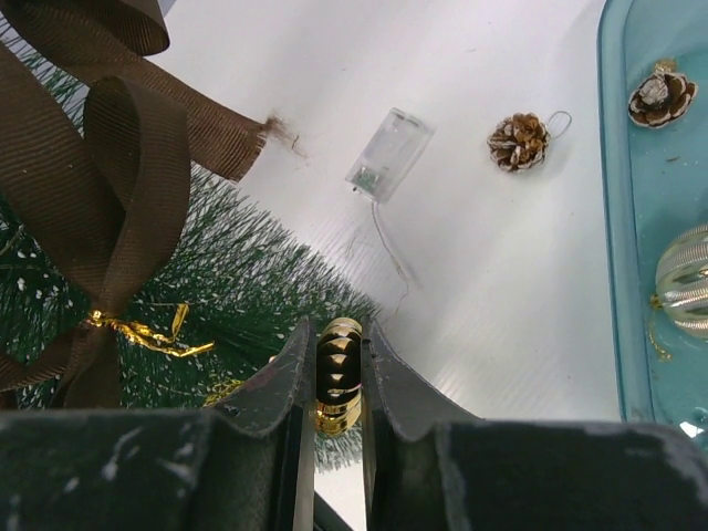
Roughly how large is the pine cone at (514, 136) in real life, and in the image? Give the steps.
Physical span ≈ 4.1 cm
Edges: (506, 118), (530, 167)
Apparent span = sqrt((530 - 506)^2 + (167 - 118)^2) = 55 px
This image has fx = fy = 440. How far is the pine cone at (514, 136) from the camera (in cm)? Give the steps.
Distance from the camera = focal length * physical span / apparent span = 440 * 4.1 / 55 = 32.8 cm
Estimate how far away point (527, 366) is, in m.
0.32
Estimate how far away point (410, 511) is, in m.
0.06
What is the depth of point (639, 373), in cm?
22.2
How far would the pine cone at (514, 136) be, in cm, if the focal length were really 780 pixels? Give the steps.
Distance from the camera = focal length * physical span / apparent span = 780 * 4.1 / 55 = 58.1 cm
